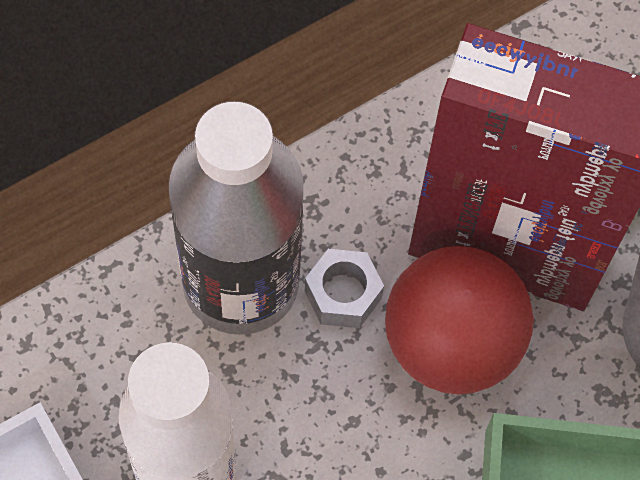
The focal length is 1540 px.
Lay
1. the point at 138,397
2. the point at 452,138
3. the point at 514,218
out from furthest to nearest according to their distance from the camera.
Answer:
the point at 514,218 > the point at 452,138 > the point at 138,397

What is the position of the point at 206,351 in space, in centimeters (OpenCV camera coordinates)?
(-5.3, 5.2, 72.4)

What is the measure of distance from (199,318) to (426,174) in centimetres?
13.9

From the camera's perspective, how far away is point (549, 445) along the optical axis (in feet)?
2.32

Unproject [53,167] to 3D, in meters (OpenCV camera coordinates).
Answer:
(-0.245, -0.067, 1.422)

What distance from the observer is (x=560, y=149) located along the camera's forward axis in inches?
23.80

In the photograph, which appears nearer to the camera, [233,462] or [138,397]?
[138,397]

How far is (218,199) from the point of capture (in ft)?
2.02

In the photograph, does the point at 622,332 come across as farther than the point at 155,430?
Yes

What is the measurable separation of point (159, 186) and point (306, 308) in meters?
0.70

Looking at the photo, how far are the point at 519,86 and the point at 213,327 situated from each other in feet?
0.68

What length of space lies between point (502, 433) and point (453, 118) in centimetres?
15.4

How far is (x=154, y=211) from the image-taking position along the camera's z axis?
4.619 feet

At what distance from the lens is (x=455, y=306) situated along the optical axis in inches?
26.20

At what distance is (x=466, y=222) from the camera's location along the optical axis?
0.69m

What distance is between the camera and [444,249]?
2.267 ft

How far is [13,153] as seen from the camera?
4.484ft
